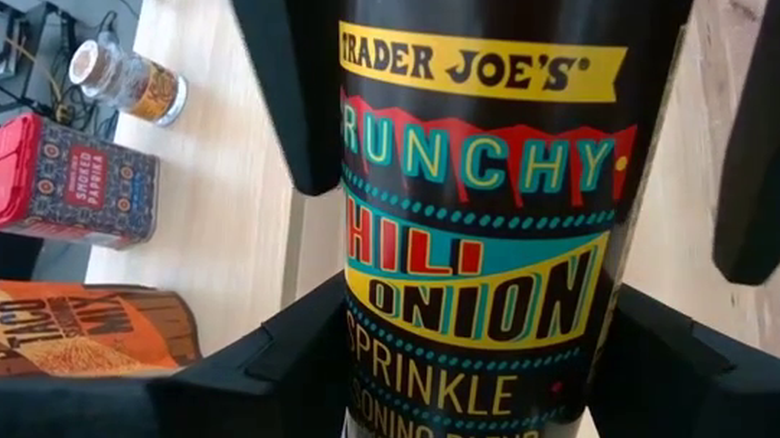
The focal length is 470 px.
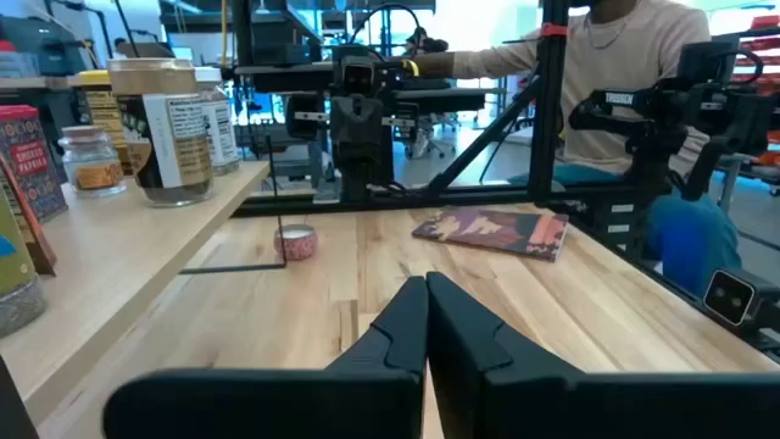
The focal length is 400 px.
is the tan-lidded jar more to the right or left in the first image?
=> Left.
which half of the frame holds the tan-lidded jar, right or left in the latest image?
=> Left.
